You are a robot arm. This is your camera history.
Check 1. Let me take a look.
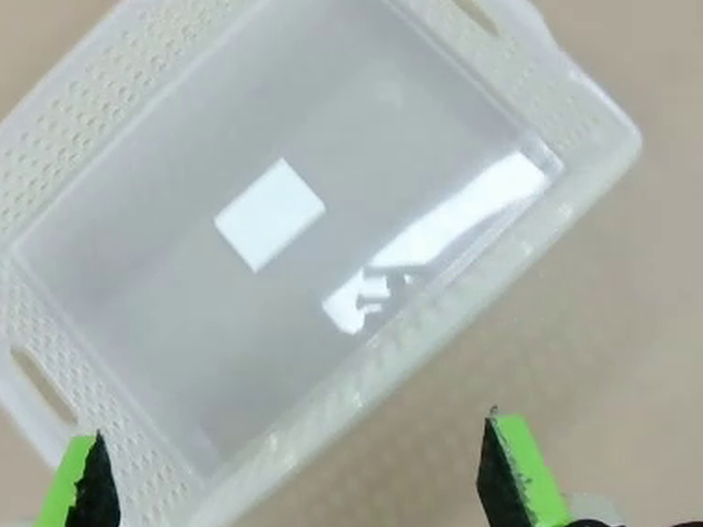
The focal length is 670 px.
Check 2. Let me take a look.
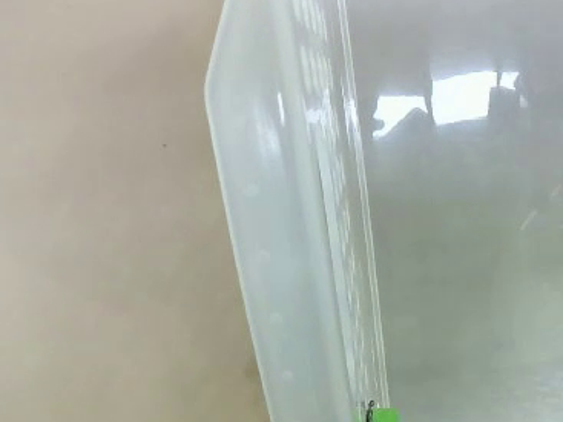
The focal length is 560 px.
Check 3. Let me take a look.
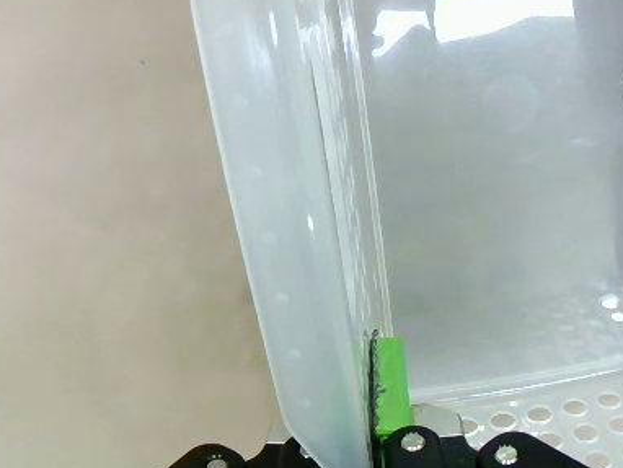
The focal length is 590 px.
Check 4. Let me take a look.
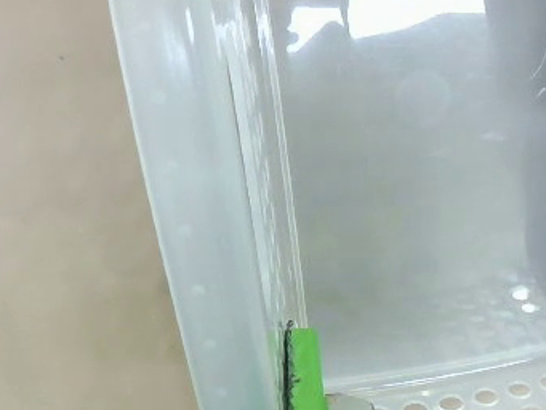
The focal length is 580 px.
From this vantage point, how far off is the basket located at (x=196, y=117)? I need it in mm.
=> about 79 mm
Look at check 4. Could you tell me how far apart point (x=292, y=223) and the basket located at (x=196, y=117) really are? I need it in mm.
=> about 106 mm
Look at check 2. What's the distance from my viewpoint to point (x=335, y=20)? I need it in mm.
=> about 144 mm
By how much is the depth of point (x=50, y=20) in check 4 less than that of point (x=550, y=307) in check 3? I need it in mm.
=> 45 mm
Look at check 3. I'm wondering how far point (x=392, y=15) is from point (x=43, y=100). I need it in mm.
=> about 104 mm
